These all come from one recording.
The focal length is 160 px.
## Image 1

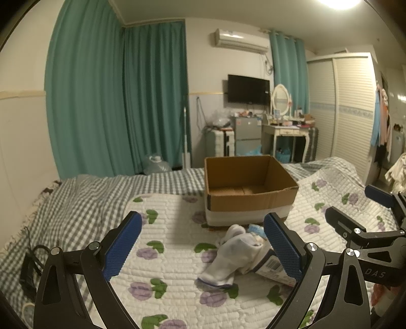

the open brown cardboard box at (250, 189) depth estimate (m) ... 0.50
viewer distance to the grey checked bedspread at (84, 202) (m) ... 0.37
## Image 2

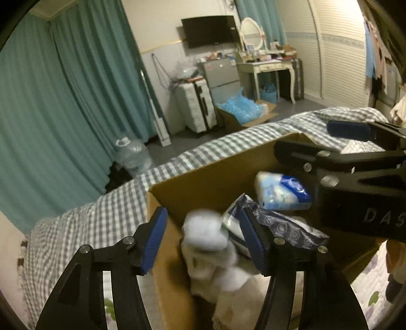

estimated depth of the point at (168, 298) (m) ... 0.09
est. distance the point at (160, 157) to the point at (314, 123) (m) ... 1.54
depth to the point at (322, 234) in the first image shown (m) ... 0.30
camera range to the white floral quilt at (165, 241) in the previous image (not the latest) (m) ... 0.34
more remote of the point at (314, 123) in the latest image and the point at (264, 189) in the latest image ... point at (314, 123) in the latest image
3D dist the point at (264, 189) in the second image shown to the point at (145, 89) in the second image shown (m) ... 1.93
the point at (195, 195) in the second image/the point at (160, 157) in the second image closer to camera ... point at (195, 195) in the second image
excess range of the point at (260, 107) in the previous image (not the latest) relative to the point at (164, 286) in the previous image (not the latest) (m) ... 2.00
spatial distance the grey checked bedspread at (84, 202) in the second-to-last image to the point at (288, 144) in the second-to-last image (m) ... 2.86
